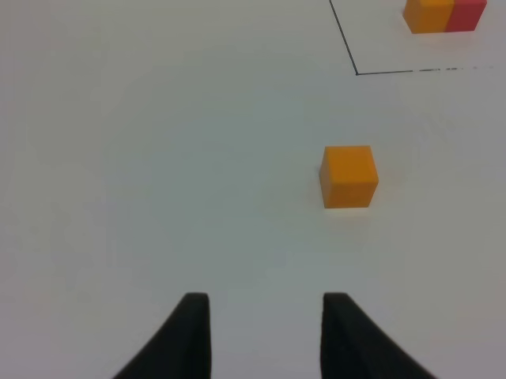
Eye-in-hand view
For a two-finger grasp, how wide is the orange block at (349, 175)? Use centimetres. No need to be exact. Write numbers in words. -> five centimetres
depth of the orange block at (349, 175)
Use centimetres. No need to be exact. Write numbers in words. -> thirty-eight centimetres
How far would I have to move to get from the orange block at (349, 175) to the red cube at (464, 12) in a straight line? Use centimetres. No need to be exact. Write numbers in words. -> thirty centimetres
